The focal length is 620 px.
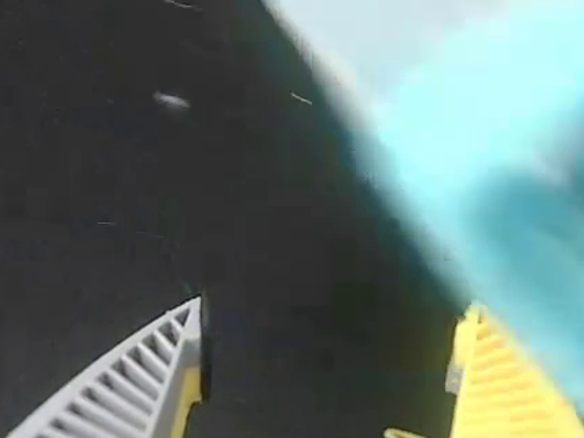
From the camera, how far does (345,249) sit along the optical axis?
0.850 ft

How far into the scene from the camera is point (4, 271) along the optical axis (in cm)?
25.3

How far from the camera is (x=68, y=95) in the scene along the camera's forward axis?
28.2 centimetres

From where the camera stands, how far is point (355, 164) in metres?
0.272

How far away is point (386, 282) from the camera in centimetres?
25.3

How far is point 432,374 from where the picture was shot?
0.788 ft

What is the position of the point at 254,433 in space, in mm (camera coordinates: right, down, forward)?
(-14, 80, 233)

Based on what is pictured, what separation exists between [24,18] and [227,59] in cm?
9.9

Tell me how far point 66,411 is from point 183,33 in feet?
0.748

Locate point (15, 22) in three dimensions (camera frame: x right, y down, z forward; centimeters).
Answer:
(-13.0, -9.3, 29.4)

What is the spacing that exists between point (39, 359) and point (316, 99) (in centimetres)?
16.0

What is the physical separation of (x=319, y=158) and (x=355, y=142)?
18 mm

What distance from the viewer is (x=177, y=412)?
0.379 ft

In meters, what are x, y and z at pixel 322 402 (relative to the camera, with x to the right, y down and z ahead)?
(0.012, 0.070, 0.237)

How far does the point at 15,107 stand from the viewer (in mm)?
278

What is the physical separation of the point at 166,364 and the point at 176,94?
0.185m

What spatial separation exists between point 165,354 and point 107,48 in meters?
0.208

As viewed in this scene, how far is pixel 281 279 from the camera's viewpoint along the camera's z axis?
25.4 centimetres
